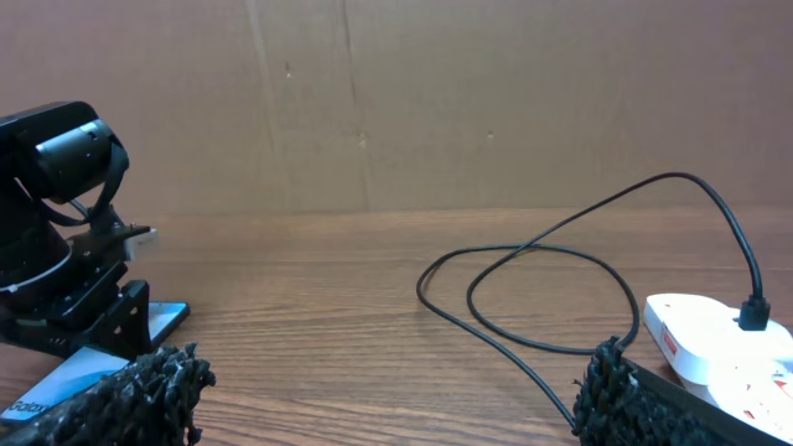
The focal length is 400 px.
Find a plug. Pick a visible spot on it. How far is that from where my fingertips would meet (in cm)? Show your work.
Where the fingertips would meet: at (391, 369), depth ≈ 9.5 cm
Plug: at (756, 309), depth ≈ 25.5 cm
Ahead = object depth - fingertip depth = 25.5 - 9.5 = 16.0 cm
Right of the fingertips ≈ 23.3 cm
Down from the fingertips ≈ 2.1 cm
Distance = √(ahead² + right² + down²) = √(16.0² + 23.3² + 2.1²) = 28.3 cm
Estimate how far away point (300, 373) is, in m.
0.35
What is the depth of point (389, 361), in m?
0.35
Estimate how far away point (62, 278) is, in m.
0.32
